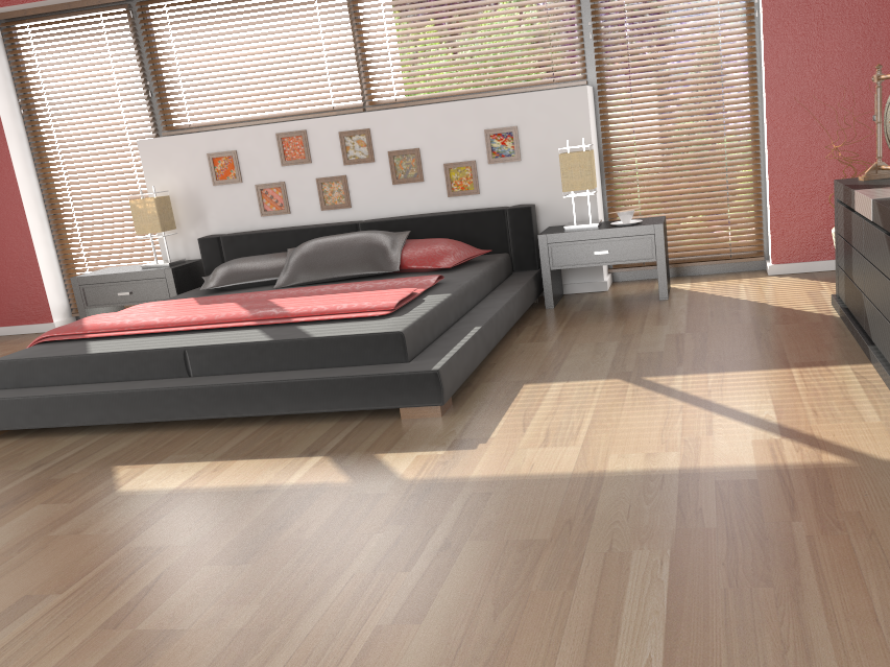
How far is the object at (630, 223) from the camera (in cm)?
522.9
